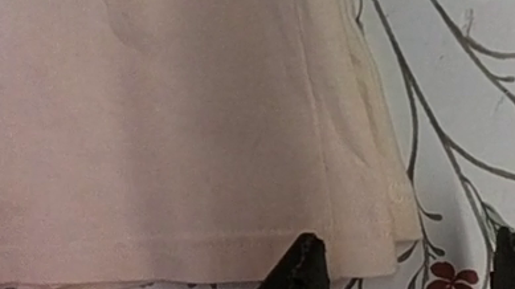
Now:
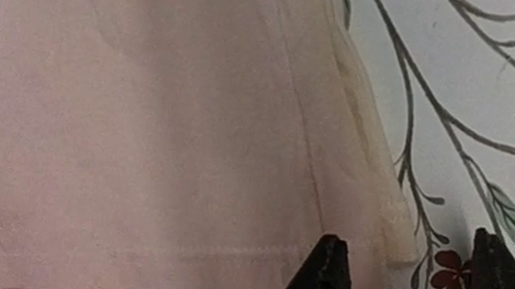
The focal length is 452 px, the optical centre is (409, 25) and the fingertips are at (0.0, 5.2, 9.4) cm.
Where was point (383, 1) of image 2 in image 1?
[394, 34]
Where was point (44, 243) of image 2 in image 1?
[44, 234]
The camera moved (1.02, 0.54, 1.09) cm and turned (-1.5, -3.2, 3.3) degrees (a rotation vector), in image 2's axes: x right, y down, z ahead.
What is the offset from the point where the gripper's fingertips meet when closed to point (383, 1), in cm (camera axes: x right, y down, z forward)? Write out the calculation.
Same point in image 1: (394, 34)
Lens distortion: small
With the camera's turn undone = (394, 34) rotated by (1.5, 3.2, -3.3) degrees = (419, 22)
Disparity in x = 419 - 383 = 36 px
Pixels from centre = 419 - 409 = 10 px
Depth = (focal length * move right - pixels from centre * move ahead) / disparity = (452 * 1.02 - 10 * 1.09) / 36 = (461.04 - 10.9) / 36 = 450.14 / 36 = 12.5 cm
Right of the camera = (x - centre x) * depth / focal length = (383 - 409) * 12.5 / 452 = -0.7 cm
Down from the camera = (y - centre y) * depth / focal length = (1 - 25) * 12.5 / 452 = -0.7 cm
From the fingertips = (right, down, depth) - fingertips = (-0.7, -0.7, 12.5) - (0.0, 5.2, 9.4) = (-0.7, -5.9, 3.1) cm
Would the fingertips close on that exact spot? no
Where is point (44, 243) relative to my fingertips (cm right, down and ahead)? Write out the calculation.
Same point in image 1: (44, 234)
Lens distortion: too large to triangulate
Depth by eye ≈ 12.9 cm
Right of the camera ≈ -15.1 cm
Down from the camera ≈ 9.0 cm
From the fingertips = (right, down, depth) - fingertips = (-15.1, 9.0, 12.9) - (0.0, 5.2, 9.4) = (-15.1, 3.8, 3.5) cm
Would the fingertips close on that exact spot? no
